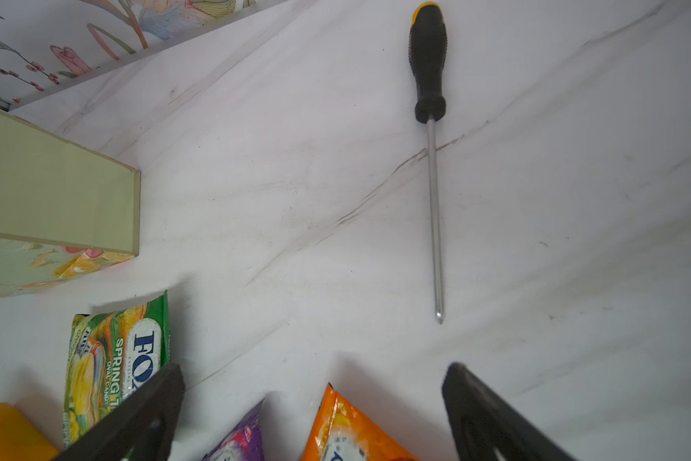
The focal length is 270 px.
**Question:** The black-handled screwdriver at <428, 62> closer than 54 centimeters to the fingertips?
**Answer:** Yes.

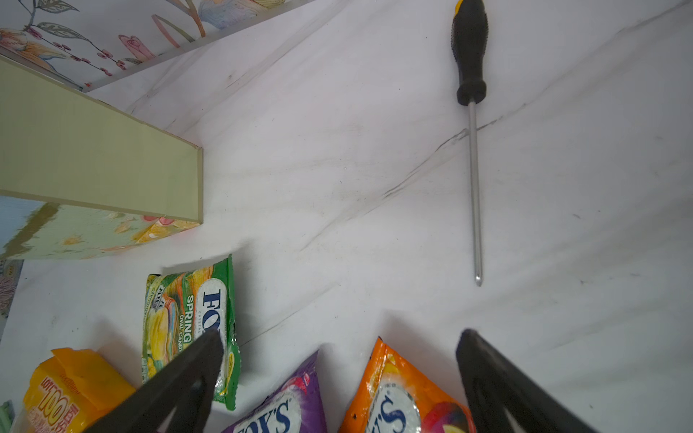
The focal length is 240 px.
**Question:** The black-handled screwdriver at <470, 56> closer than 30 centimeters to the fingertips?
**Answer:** Yes.

